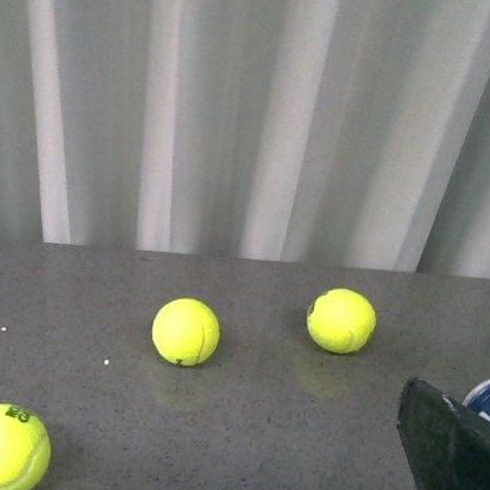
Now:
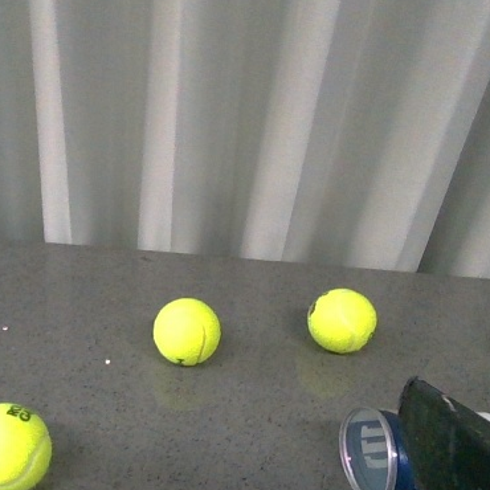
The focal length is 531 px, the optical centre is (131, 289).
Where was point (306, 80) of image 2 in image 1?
[305, 79]
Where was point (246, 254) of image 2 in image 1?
[245, 254]
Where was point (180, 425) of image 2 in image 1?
[179, 426]
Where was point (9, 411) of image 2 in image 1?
[8, 412]
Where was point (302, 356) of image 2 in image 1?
[301, 357]
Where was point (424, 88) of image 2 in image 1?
[423, 87]
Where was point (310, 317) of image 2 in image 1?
[309, 317]
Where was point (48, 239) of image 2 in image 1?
[46, 239]
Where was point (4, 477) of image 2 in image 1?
[3, 478]
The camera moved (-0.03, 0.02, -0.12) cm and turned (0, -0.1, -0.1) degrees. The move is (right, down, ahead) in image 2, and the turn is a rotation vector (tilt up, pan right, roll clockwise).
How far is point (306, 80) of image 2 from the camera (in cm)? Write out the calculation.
Same point in image 1: (305, 79)
Lens distortion: small
Without the rotation = (305, 79) rotated by (0, 0.1, 0.1) degrees = (306, 79)
Parallax in y = 79 - 80 = -1 px, too small to triangulate
Estimated depth: about 60.7 cm
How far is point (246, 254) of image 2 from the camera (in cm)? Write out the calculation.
Same point in image 1: (245, 254)
Lens distortion: small
Without the rotation = (245, 254) rotated by (0, 0.1, 0.1) degrees = (246, 254)
Parallax in x = 246 - 246 = 0 px, too small to triangulate
Estimated depth: about 74.7 cm
